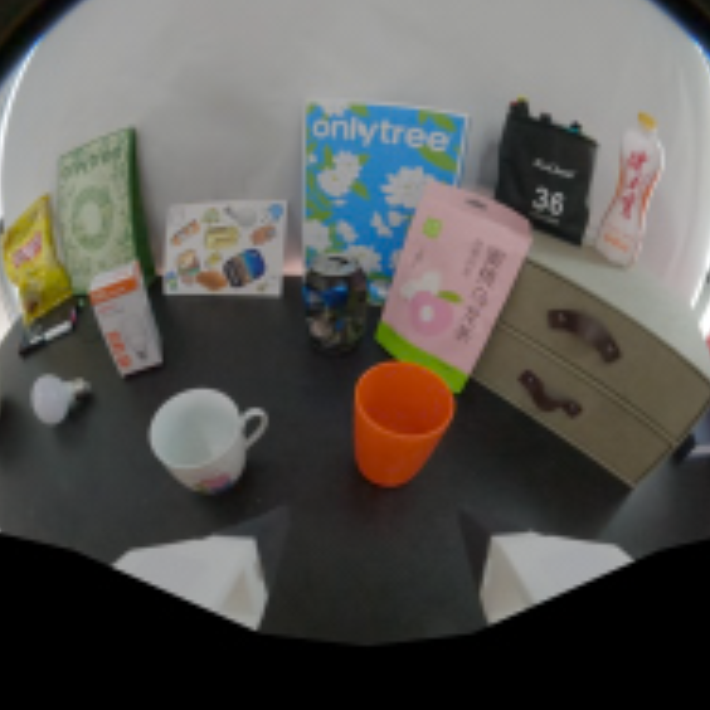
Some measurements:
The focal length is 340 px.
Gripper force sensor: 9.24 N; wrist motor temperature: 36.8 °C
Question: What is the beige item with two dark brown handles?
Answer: A small two-drawer storage box

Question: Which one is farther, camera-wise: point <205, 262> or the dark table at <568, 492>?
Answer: point <205, 262>

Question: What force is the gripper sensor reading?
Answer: 9.24 N

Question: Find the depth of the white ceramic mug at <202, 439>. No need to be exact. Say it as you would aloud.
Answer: twenty-seven centimetres

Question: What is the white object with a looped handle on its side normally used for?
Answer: Drinking hot drinks

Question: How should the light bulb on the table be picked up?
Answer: Grip it gently and avoid squeezing hard, since it could break.

